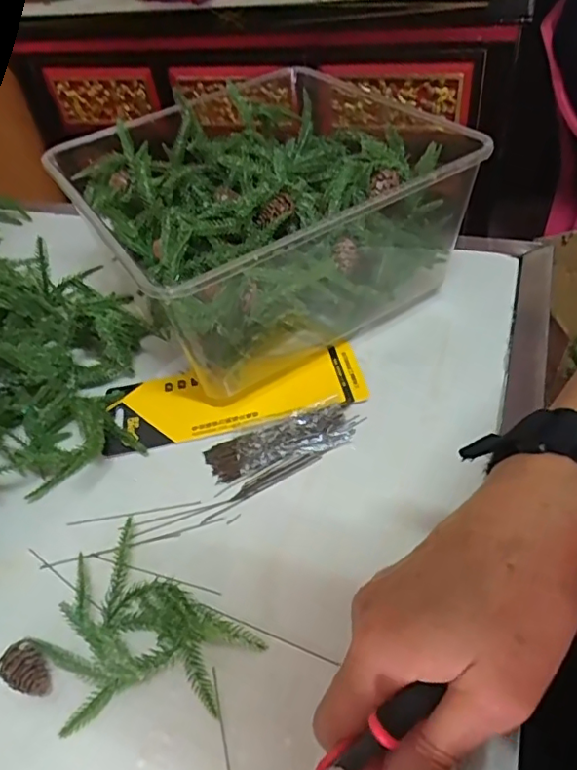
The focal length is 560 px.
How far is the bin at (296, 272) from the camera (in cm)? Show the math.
Edges: (146, 303), (480, 133)
Real size: about 35.4 cm
Apparent size = sqrt((480 - 146)^2 + (303 - 133)^2) = 375 px
Distance from the camera = focal length * real size / apparent size = 560 * 35.4 / 375 = 52.9 cm
